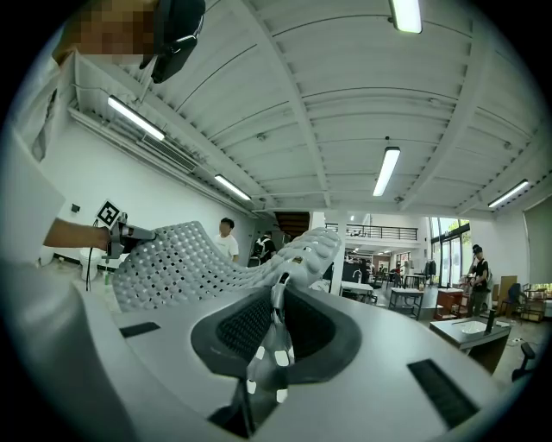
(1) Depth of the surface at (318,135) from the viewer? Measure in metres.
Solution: 1.644 metres.
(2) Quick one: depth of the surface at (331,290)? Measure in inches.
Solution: 109.8 inches.
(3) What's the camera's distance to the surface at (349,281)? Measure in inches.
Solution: 110.9 inches.
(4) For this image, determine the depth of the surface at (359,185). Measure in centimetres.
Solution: 253.1 centimetres.
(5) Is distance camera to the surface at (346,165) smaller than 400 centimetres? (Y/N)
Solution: Y.
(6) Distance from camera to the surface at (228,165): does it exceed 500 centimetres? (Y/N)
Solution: N.
